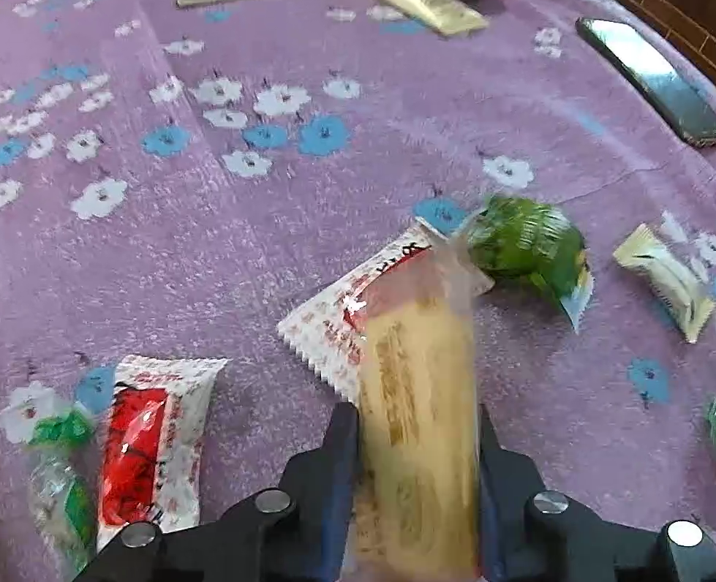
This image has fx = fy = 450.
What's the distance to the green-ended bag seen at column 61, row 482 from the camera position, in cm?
Approx. 10.1 centimeters.

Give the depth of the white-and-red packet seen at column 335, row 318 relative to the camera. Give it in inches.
Approx. 5.8 inches.

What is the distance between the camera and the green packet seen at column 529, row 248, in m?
Approx. 0.148 meters.

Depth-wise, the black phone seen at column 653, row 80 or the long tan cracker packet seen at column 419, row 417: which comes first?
The long tan cracker packet.

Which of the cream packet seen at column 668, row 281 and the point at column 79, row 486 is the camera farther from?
The cream packet seen at column 668, row 281.

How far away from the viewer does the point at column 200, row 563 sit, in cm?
Approx. 6.5 centimeters.

